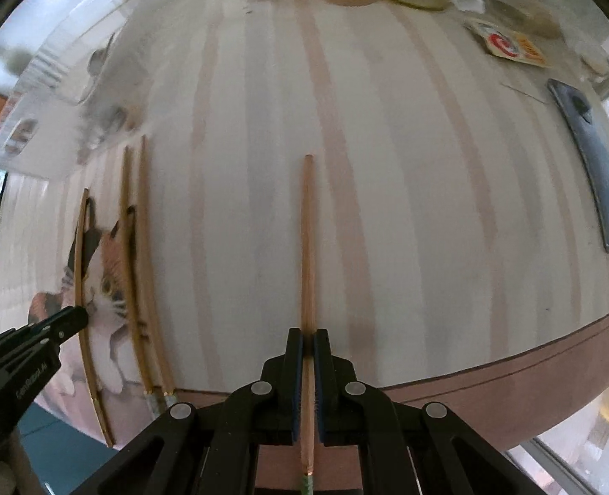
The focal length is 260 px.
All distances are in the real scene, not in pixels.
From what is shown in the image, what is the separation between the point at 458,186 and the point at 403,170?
0.033 meters

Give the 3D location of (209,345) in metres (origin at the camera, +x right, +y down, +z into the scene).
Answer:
(-0.056, 0.057, 0.139)

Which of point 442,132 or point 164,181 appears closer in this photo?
point 442,132

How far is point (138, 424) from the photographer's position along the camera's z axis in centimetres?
14.5

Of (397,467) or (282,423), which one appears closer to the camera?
(397,467)

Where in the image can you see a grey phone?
(593, 160)

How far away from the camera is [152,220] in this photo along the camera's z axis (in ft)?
0.500

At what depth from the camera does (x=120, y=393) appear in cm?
15.1

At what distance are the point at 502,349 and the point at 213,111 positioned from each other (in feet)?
0.776

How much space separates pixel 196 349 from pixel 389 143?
0.543 ft

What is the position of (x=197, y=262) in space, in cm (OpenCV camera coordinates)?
(-6.3, 0.8, 14.4)

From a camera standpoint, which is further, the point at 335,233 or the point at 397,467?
the point at 335,233

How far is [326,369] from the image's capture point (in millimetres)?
83

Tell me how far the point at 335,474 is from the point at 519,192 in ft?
0.694

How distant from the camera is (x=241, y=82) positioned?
0.152 m

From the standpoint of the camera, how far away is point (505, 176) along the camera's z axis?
0.387 ft

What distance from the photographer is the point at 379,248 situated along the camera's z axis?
5.06 inches

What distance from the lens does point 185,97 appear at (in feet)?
0.524
